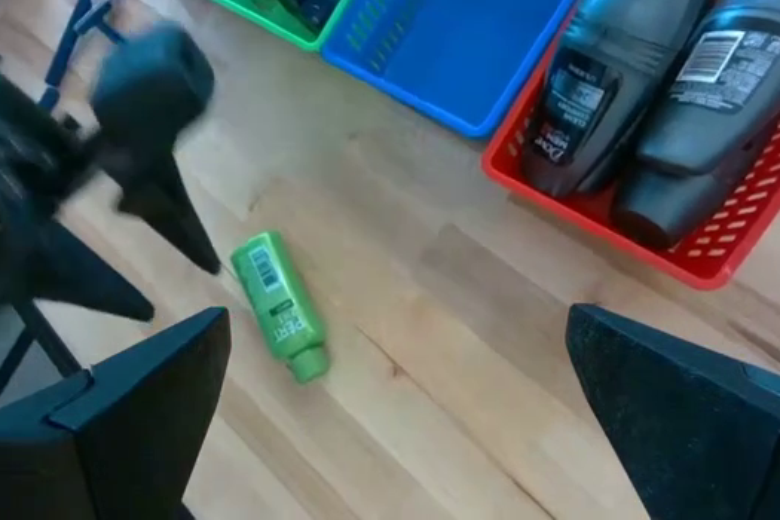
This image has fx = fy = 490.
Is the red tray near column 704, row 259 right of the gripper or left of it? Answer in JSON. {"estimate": "right"}
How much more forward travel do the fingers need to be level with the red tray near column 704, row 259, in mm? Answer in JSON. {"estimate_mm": 103}
